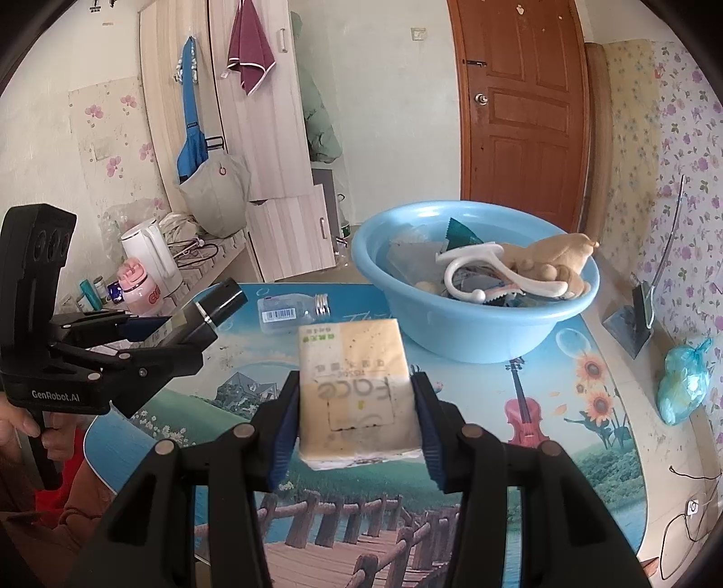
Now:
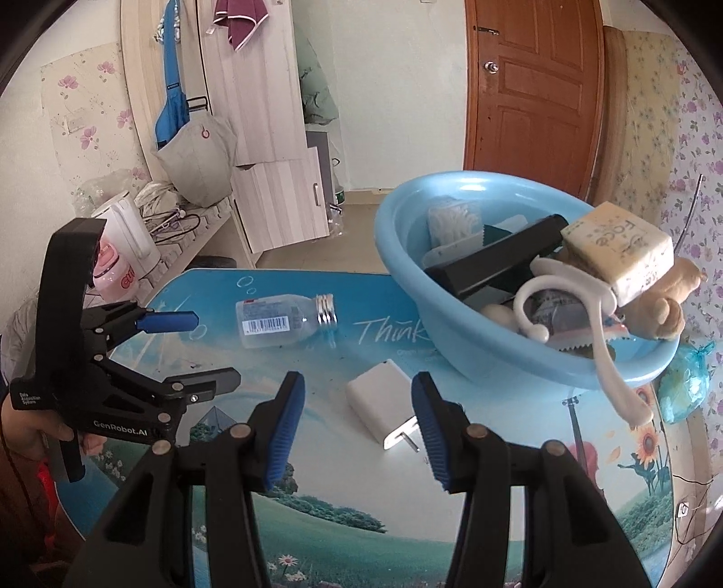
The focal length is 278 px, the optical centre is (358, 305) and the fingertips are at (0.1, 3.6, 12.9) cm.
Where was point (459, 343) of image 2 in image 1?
[413, 319]
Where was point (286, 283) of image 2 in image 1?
[294, 292]
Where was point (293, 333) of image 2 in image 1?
[298, 321]
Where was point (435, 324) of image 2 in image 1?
[395, 307]
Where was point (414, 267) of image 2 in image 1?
[378, 270]
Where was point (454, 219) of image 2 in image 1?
[409, 240]
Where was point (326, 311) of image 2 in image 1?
[322, 305]
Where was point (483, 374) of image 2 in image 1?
[434, 341]
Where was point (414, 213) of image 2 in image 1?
[381, 238]
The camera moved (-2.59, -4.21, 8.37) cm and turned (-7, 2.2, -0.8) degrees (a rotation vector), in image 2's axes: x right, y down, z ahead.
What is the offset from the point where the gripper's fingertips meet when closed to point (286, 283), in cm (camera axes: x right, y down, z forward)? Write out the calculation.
Match in image 1: (294, 292)
Lens distortion: small
Corrected for the turn = (294, 292) rotated by (7, -2.2, 0.8) degrees = (282, 256)
Disparity in y = 256 − 283 = -27 px
Pixels from centre = 256 − 305 = -49 px
Depth = (focal length × move down − pixels from centre × move ahead) ÷ disparity = (278 × (-4.21) − (-49) × 8.37) ÷ (-27) = (-1170.38 − (-410.13)) ÷ (-27) = -760.25 ÷ (-27) = 28.2 cm
Right of the camera ≈ -7.5 cm
Down from the camera ≈ -2.3 cm
Offset = (right, down, depth) − fingertips = (-7.5, -2.3, 28.2) − (0.1, 3.6, 12.9) = (-7.6, -5.9, 15.3) cm
Between the fingers? no
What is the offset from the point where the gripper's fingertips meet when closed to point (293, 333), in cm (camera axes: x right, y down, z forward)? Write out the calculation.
Match in image 1: (298, 321)
Lens distortion: small
Corrected for the turn = (298, 321) rotated by (7, -2.2, 0.8) degrees = (287, 286)
Disparity in y = 286 − 333 = -47 px
Pixels from centre = 286 − 305 = -19 px
Depth = (focal length × move down − pixels from centre × move ahead) ÷ disparity = (278 × (-4.21) − (-19) × 8.37) ÷ (-47) = (-1170.38 − (-159.03)) ÷ (-47) = -1011.35 ÷ (-47) = 21.5 cm
Right of the camera ≈ -5.2 cm
Down from the camera ≈ 2.2 cm
Offset = (right, down, depth) − fingertips = (-5.2, 2.2, 21.5) − (0.1, 3.6, 12.9) = (-5.3, -1.4, 8.6) cm
Between the fingers? no
